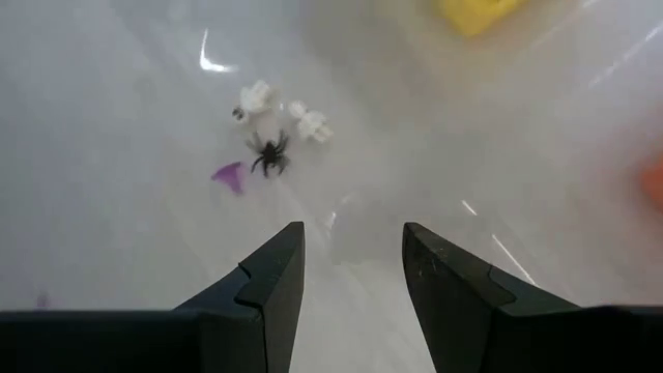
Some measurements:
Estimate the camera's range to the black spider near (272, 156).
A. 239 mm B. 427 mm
A
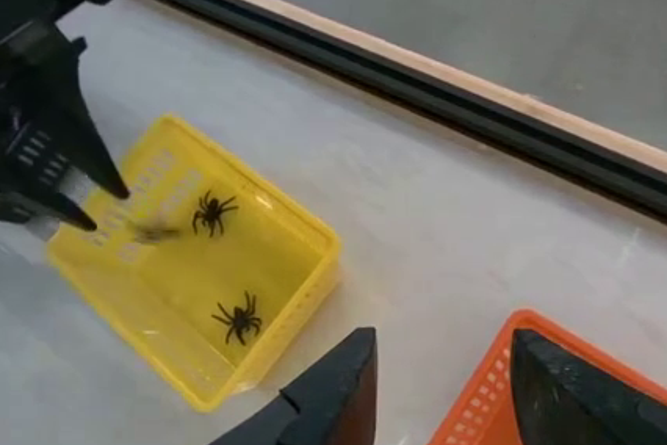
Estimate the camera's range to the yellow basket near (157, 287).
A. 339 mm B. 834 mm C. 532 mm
A
